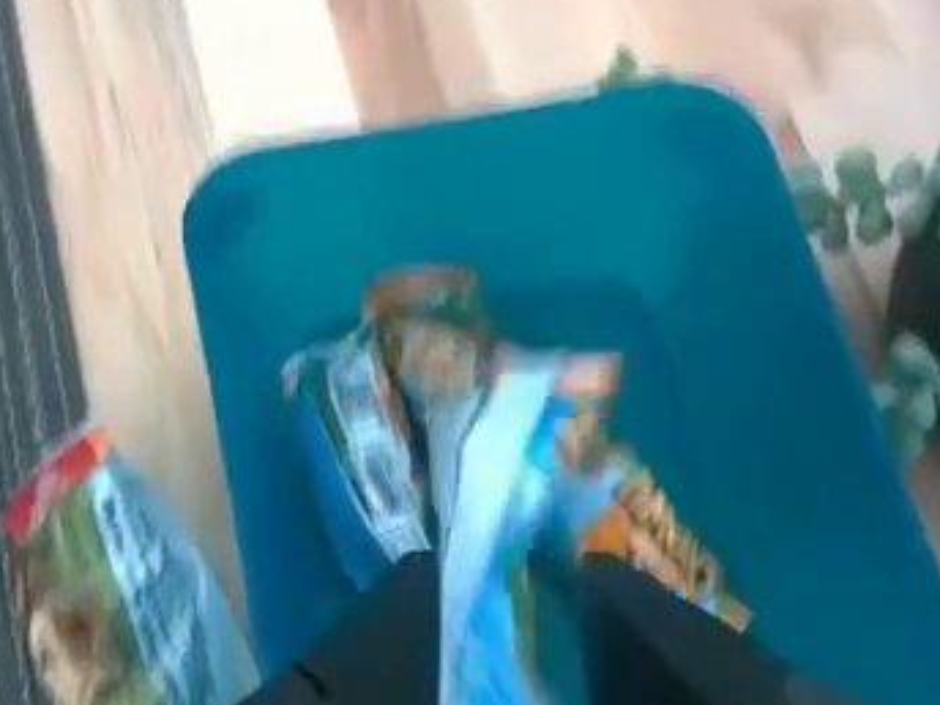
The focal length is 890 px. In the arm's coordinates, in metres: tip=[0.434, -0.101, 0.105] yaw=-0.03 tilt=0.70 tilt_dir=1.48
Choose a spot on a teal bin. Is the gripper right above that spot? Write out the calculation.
Teal bin: at (834, 430)
Spot straight below the gripper: (445, 665)
Error right in the image ≈ 0.078 m
Error up in the image ≈ 0.043 m
Image right, in the arm's axes = (cos(yaw), sin(yaw)) = (cos(-0.03), sin(-0.03)) = (1.000, -0.030)
Image up, in the arm's axes = (-sin(yaw), cos(yaw)) = (0.030, 1.000)
Move = error right × image right + error up × image up = 0.078 × (1.000, -0.030) + 0.043 × (0.030, 1.000) = (0.079, 0.041) m
Goal = tip + move = (0.434, -0.101) + (0.079, 0.041) = (0.513, -0.060) m
Length of the move = √(0.079² + 0.041²) = 0.089 m
Lined up (within 0.02 m)? 0.089 ≥ 0.02, so no
